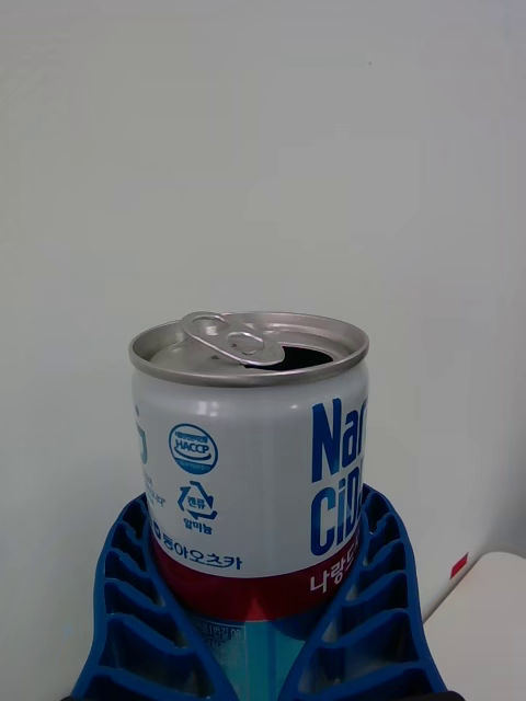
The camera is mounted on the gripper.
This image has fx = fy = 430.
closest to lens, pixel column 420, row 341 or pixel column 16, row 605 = pixel column 16, row 605
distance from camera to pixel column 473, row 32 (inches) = 12
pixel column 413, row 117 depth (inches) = 11
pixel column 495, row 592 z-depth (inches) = 21
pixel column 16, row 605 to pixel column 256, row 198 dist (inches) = 9
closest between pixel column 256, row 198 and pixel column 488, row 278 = pixel column 256, row 198
